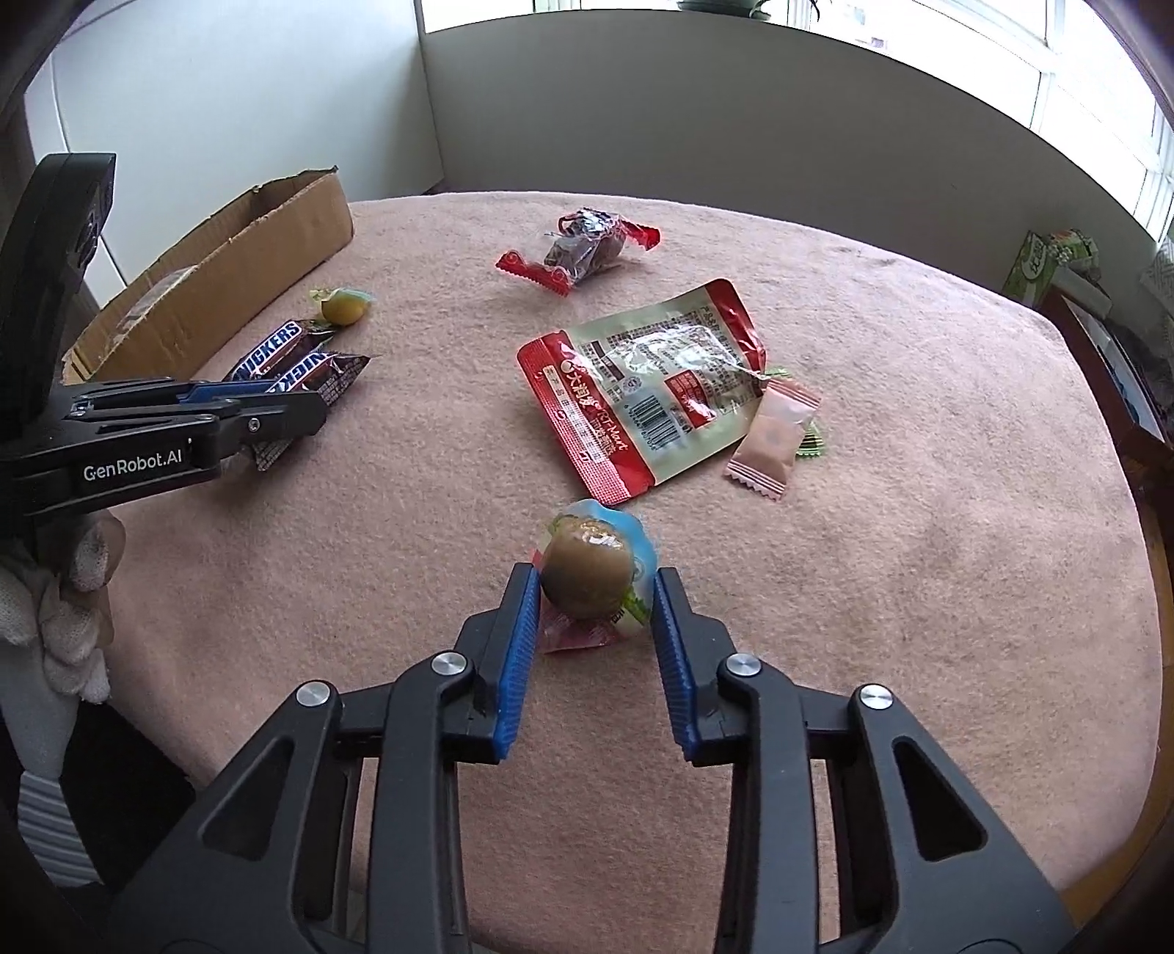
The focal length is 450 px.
[request] Would the small pink sachet at 764,459 be cut away before the middle if you cropped the photo bit by bit from its right side?
A. yes B. no
[reply] A. yes
[request] Which would need a bigger patch of clear table to be put down, the red-and-beige pouch at 642,392 or the brown snack at 588,568?
A. the brown snack B. the red-and-beige pouch
[reply] B. the red-and-beige pouch
[request] Which of the brown snack at 588,568 or the red-and-beige pouch at 642,392 would a compact lightbox less easily hold for photographing?
A. the red-and-beige pouch B. the brown snack
[reply] A. the red-and-beige pouch
[request] Would nudging the camera rightward bring the small pink sachet at 764,459 closer to the middle of the view?
A. no B. yes
[reply] B. yes
